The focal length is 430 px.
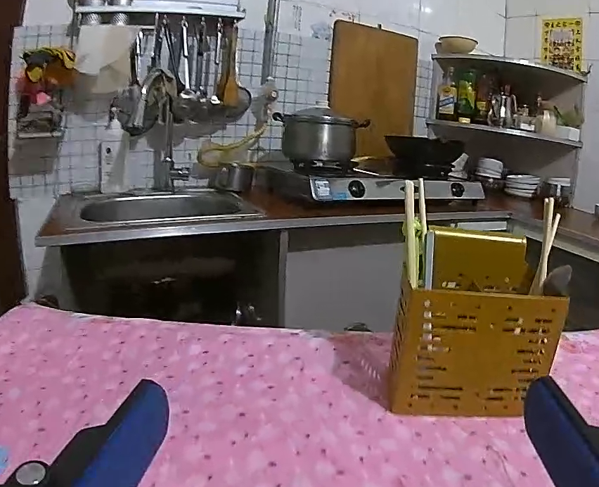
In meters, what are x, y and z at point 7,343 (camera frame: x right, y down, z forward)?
(-0.358, 0.114, 0.430)

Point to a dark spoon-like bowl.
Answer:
(557, 279)

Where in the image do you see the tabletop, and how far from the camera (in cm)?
(232, 398), 39.1 cm

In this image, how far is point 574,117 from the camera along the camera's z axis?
167.6 centimetres

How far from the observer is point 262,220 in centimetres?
106.9

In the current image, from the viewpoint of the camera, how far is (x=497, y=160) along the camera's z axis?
190.0 cm

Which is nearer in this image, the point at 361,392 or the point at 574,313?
the point at 361,392

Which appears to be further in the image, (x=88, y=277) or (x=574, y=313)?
(x=574, y=313)

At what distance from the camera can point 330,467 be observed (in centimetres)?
30.7

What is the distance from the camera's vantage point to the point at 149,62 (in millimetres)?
1329

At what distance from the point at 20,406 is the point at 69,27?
1344 mm

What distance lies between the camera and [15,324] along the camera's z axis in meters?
0.47

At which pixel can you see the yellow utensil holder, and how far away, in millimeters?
[474,352], 354 millimeters

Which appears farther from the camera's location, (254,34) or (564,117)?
(564,117)

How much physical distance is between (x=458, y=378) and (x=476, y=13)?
215.4cm

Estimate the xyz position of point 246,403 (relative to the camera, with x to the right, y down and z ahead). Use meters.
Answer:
(-0.051, 0.147, 0.384)

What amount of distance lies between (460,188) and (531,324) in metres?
1.17

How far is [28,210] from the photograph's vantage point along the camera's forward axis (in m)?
1.31

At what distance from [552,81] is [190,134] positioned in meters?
1.63

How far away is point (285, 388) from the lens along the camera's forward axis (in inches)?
16.30
